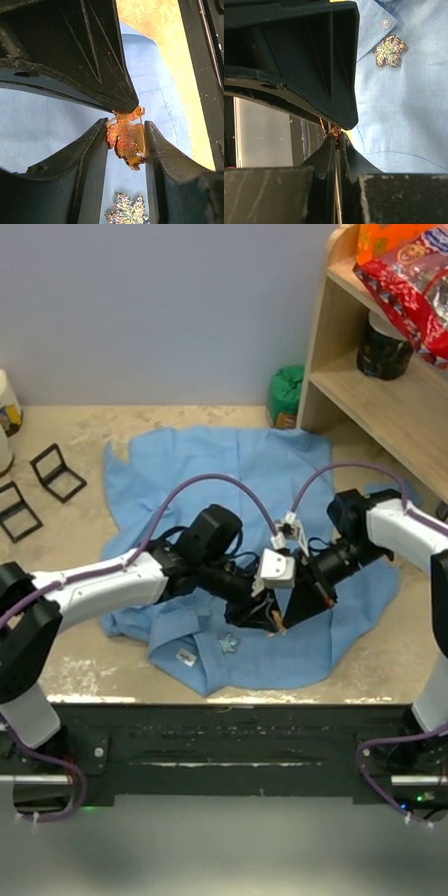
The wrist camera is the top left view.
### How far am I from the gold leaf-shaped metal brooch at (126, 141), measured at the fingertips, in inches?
0.6

